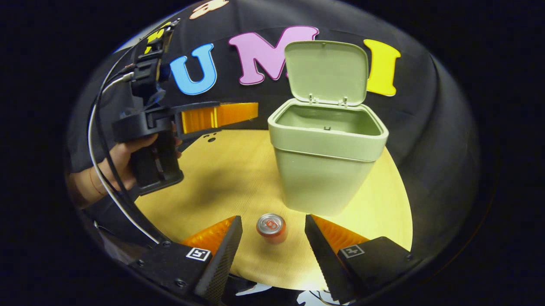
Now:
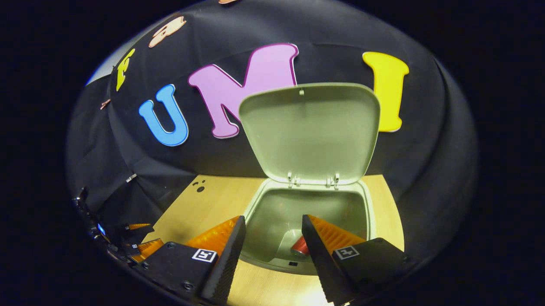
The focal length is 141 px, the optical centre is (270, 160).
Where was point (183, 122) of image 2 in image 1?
[214, 72]
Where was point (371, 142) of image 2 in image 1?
[362, 75]
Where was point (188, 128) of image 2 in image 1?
[216, 77]
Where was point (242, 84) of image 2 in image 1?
[274, 46]
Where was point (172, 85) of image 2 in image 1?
[211, 44]
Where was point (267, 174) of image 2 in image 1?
[293, 94]
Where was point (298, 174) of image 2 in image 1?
[317, 96]
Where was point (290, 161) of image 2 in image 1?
[311, 87]
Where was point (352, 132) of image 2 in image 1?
[350, 67]
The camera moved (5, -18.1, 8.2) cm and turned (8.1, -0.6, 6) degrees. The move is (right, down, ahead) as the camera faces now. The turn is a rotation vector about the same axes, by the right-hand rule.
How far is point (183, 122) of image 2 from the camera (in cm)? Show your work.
Same point in image 1: (214, 72)
Lens distortion: too large to triangulate
Depth ≈ 46.9 cm
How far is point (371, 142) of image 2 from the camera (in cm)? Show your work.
Same point in image 1: (362, 75)
Lens distortion: too large to triangulate
Depth ≈ 15.6 cm
